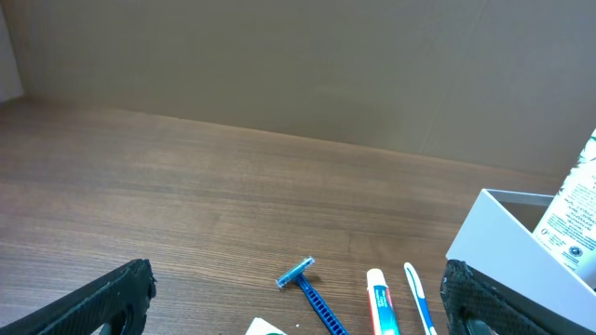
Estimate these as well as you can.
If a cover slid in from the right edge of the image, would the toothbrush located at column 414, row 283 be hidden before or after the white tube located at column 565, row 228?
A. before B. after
B
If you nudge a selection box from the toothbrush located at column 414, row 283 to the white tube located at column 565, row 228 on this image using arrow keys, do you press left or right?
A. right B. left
A
